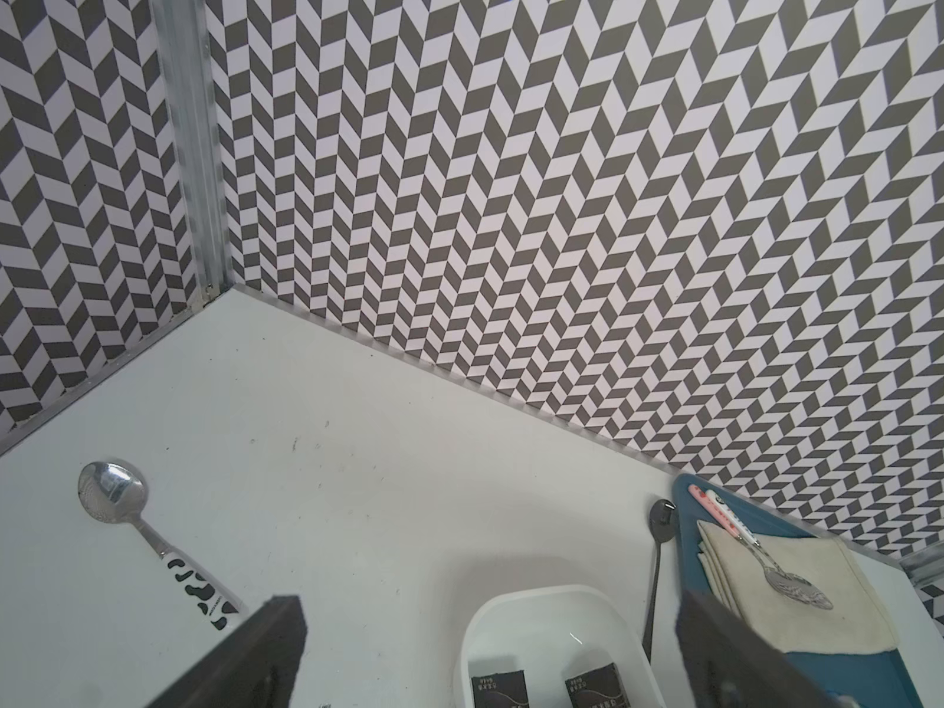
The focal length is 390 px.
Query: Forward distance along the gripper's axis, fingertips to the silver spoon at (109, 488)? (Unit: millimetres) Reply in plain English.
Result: In the pointing direction, the distance still to close between the jaws and the silver spoon at (109, 488) is 195 mm.
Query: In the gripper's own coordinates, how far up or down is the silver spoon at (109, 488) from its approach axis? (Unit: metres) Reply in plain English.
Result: The up/down move of the end effector in its own frame that lines it up with the silver spoon at (109, 488) is 0.146 m down.
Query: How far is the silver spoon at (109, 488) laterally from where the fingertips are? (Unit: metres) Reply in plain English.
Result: Taken left-right from the claw, the silver spoon at (109, 488) is located 0.303 m to the left.
